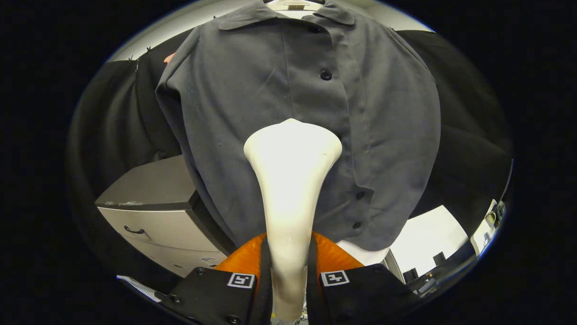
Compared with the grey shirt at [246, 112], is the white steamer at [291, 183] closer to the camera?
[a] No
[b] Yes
[b]

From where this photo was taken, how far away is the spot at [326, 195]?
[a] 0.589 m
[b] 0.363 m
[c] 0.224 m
[c]

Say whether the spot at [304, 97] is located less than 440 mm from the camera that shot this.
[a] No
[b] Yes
[b]

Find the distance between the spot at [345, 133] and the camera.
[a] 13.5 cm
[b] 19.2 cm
[b]

